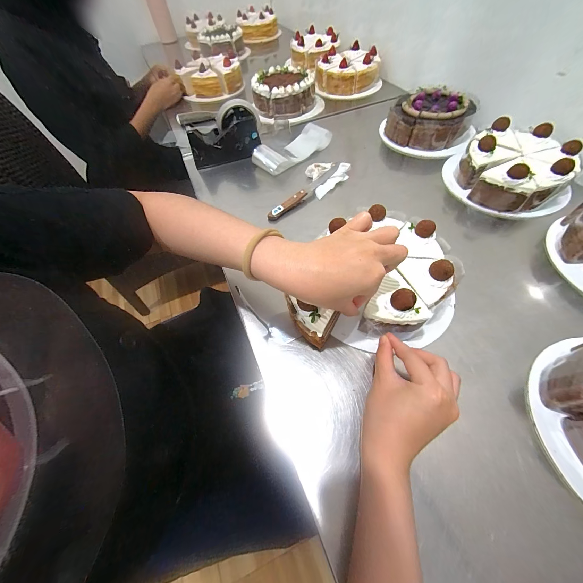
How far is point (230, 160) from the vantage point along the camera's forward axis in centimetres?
55.4

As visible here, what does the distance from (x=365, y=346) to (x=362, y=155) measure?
453 millimetres

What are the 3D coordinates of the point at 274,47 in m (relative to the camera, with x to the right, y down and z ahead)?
(-0.075, -1.066, 1.068)

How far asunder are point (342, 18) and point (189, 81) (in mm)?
869

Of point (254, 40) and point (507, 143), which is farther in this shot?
point (254, 40)

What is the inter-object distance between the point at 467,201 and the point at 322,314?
386mm

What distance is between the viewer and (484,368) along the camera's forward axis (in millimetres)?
298

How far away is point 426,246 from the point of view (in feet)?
1.092

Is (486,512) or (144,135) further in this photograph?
(144,135)

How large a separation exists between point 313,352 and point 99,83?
36.95 inches

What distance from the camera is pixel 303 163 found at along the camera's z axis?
1.791ft

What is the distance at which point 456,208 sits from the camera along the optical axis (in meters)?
0.501

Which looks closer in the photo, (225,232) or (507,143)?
(225,232)

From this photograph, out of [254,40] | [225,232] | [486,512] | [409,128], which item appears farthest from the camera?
[254,40]

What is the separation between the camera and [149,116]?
702mm

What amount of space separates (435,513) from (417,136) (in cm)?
98.6

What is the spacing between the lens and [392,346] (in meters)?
0.270

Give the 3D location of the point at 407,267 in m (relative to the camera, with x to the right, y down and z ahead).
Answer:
(0.150, -0.031, 0.318)

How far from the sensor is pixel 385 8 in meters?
0.927

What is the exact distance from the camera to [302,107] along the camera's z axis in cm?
64.8

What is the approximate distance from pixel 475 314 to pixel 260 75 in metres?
0.759

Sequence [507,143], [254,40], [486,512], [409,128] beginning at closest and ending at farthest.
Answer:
[507,143] < [409,128] < [486,512] < [254,40]

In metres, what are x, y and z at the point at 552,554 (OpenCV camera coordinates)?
(0.543, 0.548, 0.509)
